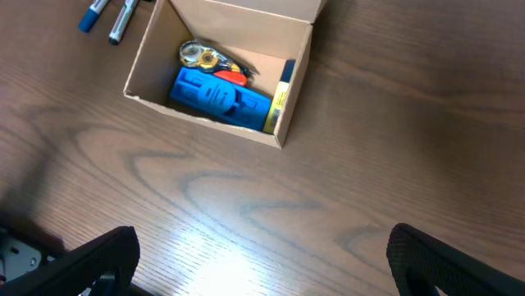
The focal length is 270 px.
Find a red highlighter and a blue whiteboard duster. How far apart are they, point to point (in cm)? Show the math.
Red highlighter: pixel (235, 77), depth ≈ 37.8 cm
Blue whiteboard duster: pixel (225, 99), depth ≈ 37.0 cm
Gap across the image ≈ 3.6 cm
Depth gap = 37.8 − 37.0 = 0.8 cm
Straight-line distance = √(gap across the image² + depth gap²) = √(3.6² + 0.8²) = 3.7 cm
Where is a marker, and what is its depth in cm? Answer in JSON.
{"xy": [90, 17], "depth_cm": 43.9}
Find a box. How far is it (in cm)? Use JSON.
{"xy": [259, 30], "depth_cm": 34.1}
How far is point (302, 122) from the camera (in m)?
0.381
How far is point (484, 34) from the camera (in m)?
0.366
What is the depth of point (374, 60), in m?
0.380
